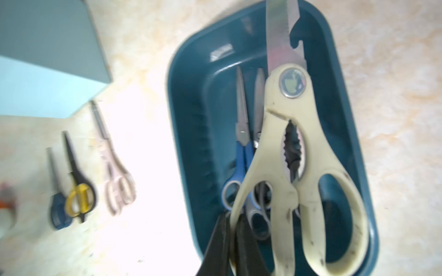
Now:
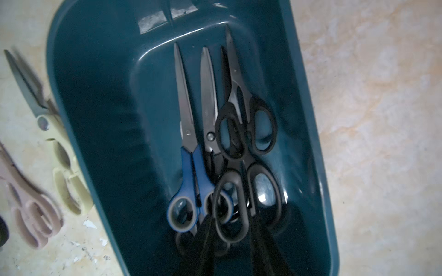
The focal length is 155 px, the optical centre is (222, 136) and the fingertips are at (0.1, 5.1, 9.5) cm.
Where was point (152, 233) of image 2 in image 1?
[208, 209]
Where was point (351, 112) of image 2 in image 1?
[390, 120]
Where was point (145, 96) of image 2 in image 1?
[211, 103]
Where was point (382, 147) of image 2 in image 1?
[427, 155]
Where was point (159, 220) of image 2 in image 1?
[213, 200]
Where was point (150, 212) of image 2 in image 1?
[208, 191]
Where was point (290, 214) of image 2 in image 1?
[329, 211]
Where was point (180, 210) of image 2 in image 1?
[231, 194]
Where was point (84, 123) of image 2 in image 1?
[178, 115]
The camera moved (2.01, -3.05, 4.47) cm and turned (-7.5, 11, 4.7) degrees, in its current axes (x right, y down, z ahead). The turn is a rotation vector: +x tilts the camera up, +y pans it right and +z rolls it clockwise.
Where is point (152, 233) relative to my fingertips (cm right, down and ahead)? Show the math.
Same point in image 1: (208, 209)
Lens distortion: small
Corrected for the turn = (208, 209) rotated by (7.5, -11, -4.7) degrees = (184, 189)
Disparity in y = 189 - 233 = -44 px
Pixels from centre = 189 - 136 = 53 px
Depth = (focal length * move down - pixels from centre * move ahead) / disparity = (155 * (-3.05) - 53 * 4.47) / (-44) = (-472.75 - 236.91) / (-44) = -709.66 / (-44) = 16.1 cm
Right of the camera ≈ -7.3 cm
Down from the camera ≈ 9.4 cm
From the fingertips = (right, down, depth) - fingertips = (-7.3, 9.4, 16.1) - (0.1, 5.1, 9.5) = (-7.4, 4.3, 6.6) cm
Between the fingers? no
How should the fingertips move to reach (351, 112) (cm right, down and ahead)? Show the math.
Same point in image 1: (390, 120)
Lens distortion: small
Corrected for the turn = (390, 120) rotated by (7.5, -11, -4.7) degrees = (337, 93)
Disparity in y = 93 - 112 = -19 px
Pixels from centre = 93 - 136 = -43 px
Depth = (focal length * move down - pixels from centre * move ahead) / disparity = (155 * (-3.05) - (-43) * 4.47) / (-19) = (-472.75 - (-192.21)) / (-19) = -280.54 / (-19) = 14.8 cm
Right of the camera = (x - centre x) * depth / focal length = (351 - 222) * 14.8 / 155 = 12.3 cm
Down from the camera = (y - centre y) * depth / focal length = (112 - 136) * 14.8 / 155 = -2.3 cm
From the fingertips = (right, down, depth) - fingertips = (12.3, -2.3, 14.8) - (0.1, 5.1, 9.5) = (12.2, -7.4, 5.3) cm
Between the fingers? no
